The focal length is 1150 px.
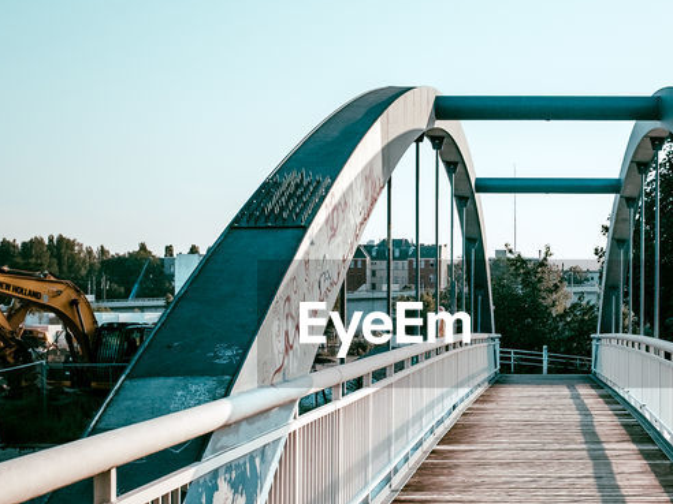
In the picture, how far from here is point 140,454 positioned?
277 cm

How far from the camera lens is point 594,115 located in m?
16.7

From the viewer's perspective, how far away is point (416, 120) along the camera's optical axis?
1205 cm

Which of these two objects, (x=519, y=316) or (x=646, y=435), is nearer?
(x=646, y=435)

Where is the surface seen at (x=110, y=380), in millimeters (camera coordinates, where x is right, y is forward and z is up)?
(-4305, 23159, -2515)

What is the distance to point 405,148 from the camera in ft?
38.1

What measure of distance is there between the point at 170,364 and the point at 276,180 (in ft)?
8.06

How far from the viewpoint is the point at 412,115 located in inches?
458

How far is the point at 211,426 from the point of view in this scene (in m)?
3.32

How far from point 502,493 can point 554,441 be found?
3057mm

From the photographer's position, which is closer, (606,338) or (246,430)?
(246,430)

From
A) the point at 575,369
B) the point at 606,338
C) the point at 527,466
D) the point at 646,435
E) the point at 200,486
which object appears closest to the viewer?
the point at 200,486

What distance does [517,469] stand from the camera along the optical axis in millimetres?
8412

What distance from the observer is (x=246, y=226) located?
22.8ft

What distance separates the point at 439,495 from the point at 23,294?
69.2ft

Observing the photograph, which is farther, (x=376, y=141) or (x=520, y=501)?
(x=376, y=141)

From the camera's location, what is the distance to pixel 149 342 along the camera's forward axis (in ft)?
17.9

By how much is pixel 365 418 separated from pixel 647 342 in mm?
6843

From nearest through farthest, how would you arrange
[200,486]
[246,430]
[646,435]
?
1. [200,486]
2. [246,430]
3. [646,435]

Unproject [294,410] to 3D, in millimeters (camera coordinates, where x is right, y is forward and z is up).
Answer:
(-154, 4450, -607)

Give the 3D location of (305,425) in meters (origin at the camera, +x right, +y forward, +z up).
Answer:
(-0.12, 4.63, -0.69)

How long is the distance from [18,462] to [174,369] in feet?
10.2

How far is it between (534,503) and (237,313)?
2359mm
